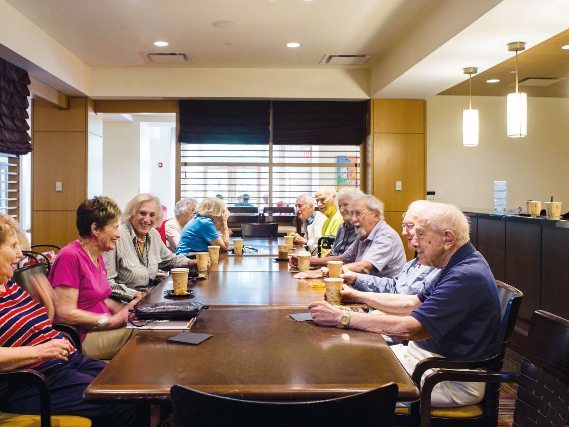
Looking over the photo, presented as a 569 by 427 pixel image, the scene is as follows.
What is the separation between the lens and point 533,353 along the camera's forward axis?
146 centimetres

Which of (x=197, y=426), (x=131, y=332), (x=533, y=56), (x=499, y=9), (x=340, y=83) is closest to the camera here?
(x=197, y=426)

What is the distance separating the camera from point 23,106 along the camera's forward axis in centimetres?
492

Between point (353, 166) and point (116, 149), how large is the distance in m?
5.24

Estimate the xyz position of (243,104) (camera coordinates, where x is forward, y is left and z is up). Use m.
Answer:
(6.79, 0.60, 1.56)

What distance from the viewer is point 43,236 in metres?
6.32

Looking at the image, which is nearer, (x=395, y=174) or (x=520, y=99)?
(x=520, y=99)

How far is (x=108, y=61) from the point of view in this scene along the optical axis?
599 cm

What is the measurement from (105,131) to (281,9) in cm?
633

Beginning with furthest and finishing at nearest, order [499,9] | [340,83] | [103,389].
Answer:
[340,83] → [499,9] → [103,389]

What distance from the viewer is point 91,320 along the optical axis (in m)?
2.11

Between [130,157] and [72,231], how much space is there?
142 inches

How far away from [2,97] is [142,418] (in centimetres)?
405

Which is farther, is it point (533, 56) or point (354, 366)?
point (533, 56)

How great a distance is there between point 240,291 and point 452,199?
6.00m

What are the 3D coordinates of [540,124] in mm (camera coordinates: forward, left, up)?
(7687, -4032, 1412)

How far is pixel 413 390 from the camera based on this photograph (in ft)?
4.12

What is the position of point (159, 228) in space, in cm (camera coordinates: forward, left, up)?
(492, 132, -16)

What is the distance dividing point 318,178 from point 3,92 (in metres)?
4.26

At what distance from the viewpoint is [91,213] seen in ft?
7.48

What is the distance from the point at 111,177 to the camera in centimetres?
971

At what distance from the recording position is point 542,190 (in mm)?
7790

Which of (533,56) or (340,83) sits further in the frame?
(340,83)
